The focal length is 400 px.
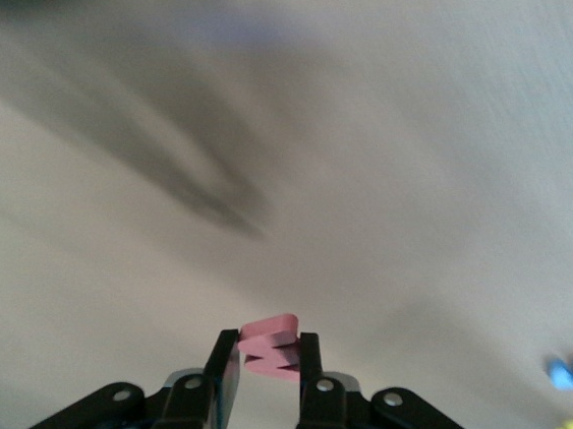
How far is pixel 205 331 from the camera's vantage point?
0.280 meters

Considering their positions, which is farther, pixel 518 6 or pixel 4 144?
pixel 4 144

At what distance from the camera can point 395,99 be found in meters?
0.148

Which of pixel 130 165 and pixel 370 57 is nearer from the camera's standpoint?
pixel 370 57

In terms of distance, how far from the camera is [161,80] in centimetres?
15.5

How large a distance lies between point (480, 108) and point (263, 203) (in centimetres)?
10.2

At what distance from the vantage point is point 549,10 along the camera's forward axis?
0.401ft

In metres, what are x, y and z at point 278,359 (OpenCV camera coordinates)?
(-0.003, 0.056, 0.152)

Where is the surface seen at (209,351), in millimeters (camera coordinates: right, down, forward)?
(-59, 104, 300)

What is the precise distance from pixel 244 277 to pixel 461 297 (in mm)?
125

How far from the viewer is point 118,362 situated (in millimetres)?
332

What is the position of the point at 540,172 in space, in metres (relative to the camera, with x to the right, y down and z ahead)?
(0.106, -0.018, 0.161)

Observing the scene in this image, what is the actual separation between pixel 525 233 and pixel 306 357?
0.123 meters

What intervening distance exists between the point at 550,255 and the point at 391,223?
0.082 meters

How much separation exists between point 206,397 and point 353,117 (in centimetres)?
11.2

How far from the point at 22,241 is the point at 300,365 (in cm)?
19.5

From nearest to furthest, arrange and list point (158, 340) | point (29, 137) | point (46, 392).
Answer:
point (29, 137), point (158, 340), point (46, 392)

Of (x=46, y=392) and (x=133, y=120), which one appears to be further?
(x=46, y=392)

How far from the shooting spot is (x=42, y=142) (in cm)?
18.3

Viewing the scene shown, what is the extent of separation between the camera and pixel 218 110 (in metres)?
0.161

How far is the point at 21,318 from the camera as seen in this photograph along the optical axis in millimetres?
301

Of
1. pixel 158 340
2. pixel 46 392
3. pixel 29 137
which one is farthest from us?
pixel 46 392

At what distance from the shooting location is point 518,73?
136mm
